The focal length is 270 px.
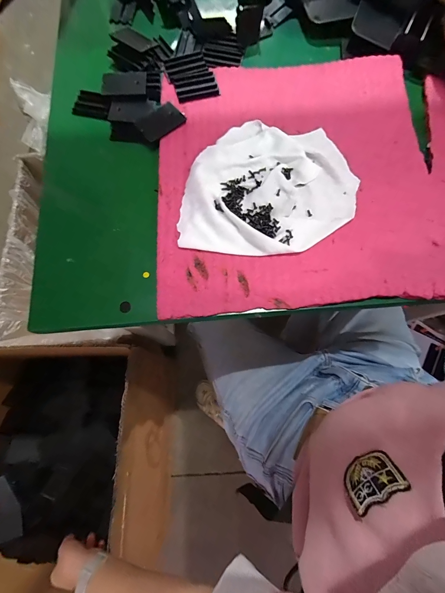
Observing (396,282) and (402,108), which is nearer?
(396,282)

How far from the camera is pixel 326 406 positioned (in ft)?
1.208

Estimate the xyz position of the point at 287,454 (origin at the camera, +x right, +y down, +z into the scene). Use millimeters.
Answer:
(90, 218, 373)

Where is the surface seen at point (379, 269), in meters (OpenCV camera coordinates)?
(0.168, -0.029, 0.290)

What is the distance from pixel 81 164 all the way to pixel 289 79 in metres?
0.284

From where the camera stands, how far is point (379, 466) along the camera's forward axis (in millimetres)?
205

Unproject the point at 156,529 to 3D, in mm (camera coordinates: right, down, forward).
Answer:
(-168, 592, 690)

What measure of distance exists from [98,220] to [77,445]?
738 millimetres

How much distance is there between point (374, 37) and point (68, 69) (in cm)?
41.5

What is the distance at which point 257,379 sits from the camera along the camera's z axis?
483 mm

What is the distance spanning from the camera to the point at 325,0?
1.219 ft

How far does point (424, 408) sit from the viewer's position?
24.3cm

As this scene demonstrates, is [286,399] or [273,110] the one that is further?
[286,399]

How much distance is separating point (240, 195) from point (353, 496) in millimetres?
293

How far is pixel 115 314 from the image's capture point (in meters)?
0.282

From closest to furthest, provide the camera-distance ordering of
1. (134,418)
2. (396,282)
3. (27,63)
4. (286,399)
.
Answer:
(396,282) → (286,399) → (134,418) → (27,63)

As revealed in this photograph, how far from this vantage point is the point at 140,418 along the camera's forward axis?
59.3 cm

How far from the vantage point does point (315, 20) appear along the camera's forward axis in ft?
1.214

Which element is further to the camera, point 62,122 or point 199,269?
point 62,122

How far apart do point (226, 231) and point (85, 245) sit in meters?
0.158

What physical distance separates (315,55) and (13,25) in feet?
6.238

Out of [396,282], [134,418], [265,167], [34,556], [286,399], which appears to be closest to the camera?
[396,282]

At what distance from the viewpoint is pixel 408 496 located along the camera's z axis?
0.583 feet
